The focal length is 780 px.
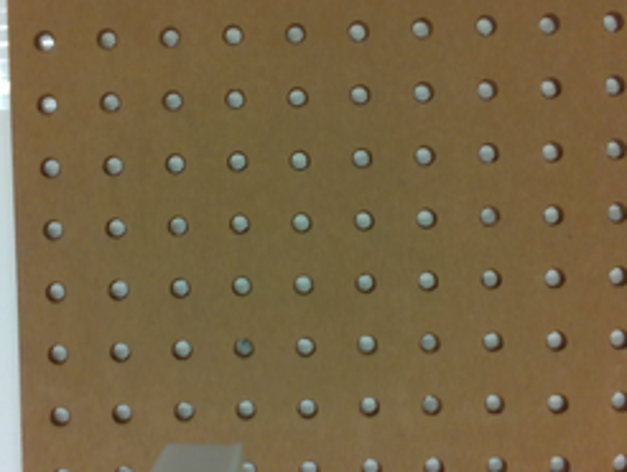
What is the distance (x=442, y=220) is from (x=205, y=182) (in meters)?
0.096

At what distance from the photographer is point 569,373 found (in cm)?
31.5

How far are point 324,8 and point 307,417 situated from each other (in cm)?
16.2

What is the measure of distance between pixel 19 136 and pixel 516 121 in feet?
0.646

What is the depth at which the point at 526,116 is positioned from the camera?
31.5 cm

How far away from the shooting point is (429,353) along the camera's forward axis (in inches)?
12.37

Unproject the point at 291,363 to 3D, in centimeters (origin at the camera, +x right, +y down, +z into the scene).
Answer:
(-0.9, 5.1, 31.3)

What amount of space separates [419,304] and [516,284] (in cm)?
3.9

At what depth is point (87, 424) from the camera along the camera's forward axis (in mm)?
310

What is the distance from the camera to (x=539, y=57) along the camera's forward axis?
12.39 inches

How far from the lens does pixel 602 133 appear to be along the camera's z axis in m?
0.315

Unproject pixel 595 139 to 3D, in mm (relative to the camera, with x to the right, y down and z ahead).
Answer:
(110, -38, 315)

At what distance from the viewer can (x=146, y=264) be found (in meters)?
0.312

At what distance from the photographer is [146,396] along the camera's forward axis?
1.021 feet

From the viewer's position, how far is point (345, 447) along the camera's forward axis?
1.026ft

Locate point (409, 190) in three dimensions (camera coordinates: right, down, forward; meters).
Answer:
(0.038, -0.018, 0.314)

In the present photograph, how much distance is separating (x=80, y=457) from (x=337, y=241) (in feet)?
0.444

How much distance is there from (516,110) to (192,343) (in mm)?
158
